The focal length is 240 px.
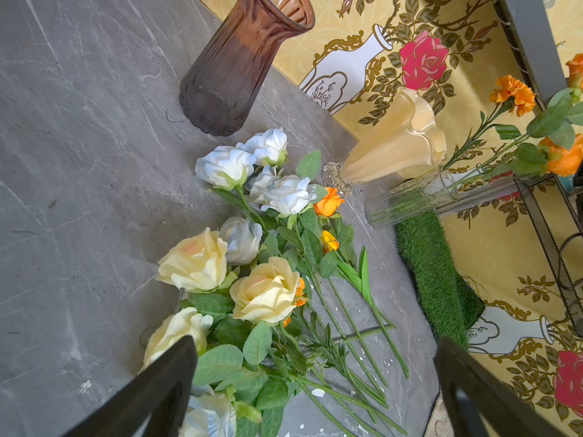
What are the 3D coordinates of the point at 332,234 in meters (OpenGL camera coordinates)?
(0.085, -0.030, -0.485)

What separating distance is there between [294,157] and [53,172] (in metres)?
0.359

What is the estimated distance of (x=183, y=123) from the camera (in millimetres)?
385

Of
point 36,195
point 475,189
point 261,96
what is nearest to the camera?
point 36,195

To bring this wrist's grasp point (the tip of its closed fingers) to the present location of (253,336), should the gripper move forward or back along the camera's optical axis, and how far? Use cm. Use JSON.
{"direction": "forward", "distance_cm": 17.3}

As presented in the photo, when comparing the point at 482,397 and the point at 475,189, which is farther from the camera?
the point at 475,189

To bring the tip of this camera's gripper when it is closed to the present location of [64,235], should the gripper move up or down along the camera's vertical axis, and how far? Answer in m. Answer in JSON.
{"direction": "up", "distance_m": 0.033}

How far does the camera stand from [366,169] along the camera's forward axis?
475mm

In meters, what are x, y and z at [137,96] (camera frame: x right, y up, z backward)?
(-0.214, 0.161, -0.357)

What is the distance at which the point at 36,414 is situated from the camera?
0.224 metres

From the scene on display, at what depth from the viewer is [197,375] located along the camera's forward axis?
0.791 feet

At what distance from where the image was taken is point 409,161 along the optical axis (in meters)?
0.406

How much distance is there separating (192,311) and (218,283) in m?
0.034

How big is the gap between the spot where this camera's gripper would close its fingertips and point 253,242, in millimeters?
238

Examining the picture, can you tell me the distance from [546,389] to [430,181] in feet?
1.963

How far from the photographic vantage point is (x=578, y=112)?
0.375 meters

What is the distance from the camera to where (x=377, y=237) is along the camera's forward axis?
60.3 centimetres

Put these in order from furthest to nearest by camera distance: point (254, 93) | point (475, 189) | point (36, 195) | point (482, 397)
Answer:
point (475, 189)
point (254, 93)
point (36, 195)
point (482, 397)

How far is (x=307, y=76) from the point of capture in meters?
0.607

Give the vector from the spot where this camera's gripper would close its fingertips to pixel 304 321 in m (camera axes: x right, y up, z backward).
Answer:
(0.012, -0.092, -0.264)

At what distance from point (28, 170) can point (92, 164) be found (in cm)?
5.0

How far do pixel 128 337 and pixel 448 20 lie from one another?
722 millimetres

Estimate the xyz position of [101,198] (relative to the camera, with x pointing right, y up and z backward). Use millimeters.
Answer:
(-214, 22, -296)

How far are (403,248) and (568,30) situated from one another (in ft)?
1.774

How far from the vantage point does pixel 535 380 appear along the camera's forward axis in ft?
1.932

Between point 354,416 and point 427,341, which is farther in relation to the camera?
point 427,341

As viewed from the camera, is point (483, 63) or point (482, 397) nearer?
point (482, 397)
